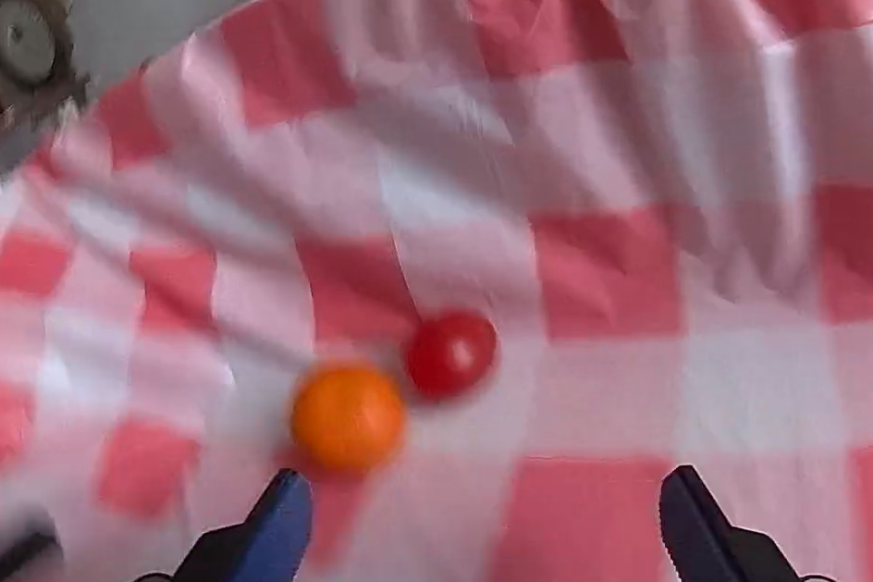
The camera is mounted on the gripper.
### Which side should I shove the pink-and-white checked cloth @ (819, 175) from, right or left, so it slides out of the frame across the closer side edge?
left

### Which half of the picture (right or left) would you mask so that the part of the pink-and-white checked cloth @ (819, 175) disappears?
right

